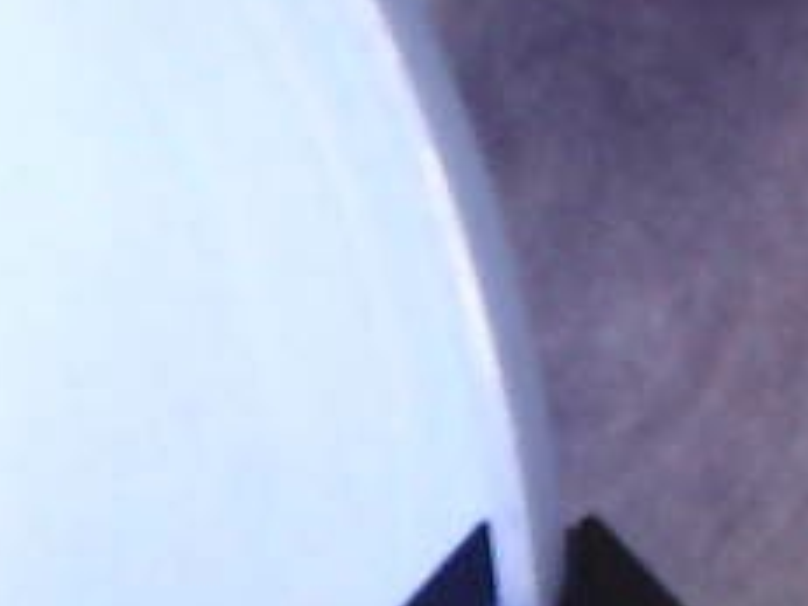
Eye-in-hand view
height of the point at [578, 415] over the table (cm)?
0.0
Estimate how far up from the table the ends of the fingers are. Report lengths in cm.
15.4
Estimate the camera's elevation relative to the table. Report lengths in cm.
26.9
